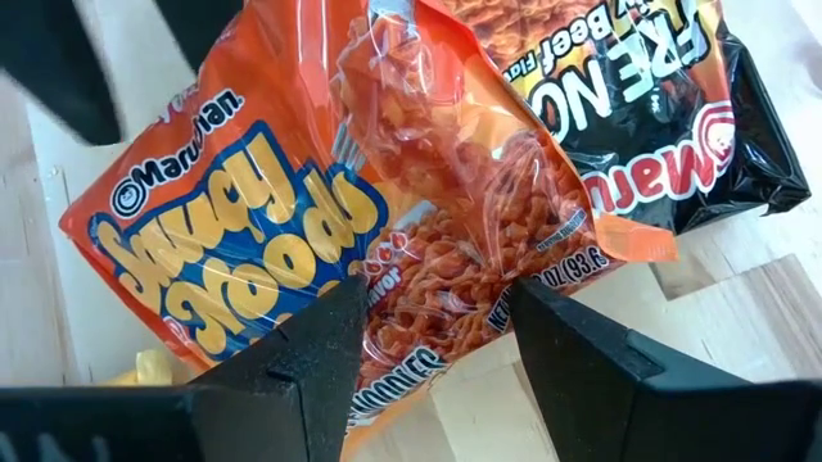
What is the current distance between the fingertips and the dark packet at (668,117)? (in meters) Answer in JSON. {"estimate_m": 0.070}
